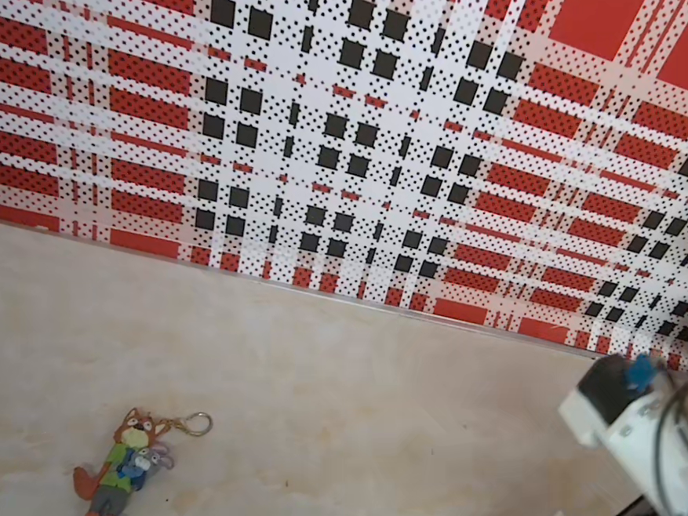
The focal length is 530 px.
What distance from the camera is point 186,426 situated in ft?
1.420

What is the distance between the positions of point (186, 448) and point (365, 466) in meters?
0.140

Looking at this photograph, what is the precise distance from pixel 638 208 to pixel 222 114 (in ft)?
1.477

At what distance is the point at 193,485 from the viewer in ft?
1.307

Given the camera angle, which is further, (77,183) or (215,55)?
(77,183)

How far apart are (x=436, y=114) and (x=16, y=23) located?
36.4 centimetres

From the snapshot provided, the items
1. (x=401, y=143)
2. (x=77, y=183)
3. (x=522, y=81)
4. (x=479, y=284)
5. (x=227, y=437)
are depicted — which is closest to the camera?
(x=227, y=437)

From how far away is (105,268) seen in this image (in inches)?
21.71

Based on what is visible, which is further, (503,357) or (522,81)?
(503,357)

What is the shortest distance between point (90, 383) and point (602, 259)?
0.534m

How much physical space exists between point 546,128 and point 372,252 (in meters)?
0.230

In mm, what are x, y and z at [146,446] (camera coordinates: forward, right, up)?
(400, -136, -126)

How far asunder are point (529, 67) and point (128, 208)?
425mm

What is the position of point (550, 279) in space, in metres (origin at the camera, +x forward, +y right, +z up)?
(0.619, 0.256, -0.025)

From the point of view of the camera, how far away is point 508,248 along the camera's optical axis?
1.956 feet

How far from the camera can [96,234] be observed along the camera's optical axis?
0.609m

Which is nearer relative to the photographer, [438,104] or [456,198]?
[438,104]

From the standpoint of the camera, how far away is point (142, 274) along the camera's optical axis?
0.556 metres

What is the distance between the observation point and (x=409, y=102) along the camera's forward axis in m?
0.506

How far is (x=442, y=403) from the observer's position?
1.682 ft

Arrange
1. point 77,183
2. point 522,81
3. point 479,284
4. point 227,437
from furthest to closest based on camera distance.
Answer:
point 479,284
point 77,183
point 522,81
point 227,437

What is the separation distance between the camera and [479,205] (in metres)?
0.566

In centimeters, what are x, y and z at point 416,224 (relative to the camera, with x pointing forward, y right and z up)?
(58.9, 8.5, 3.5)
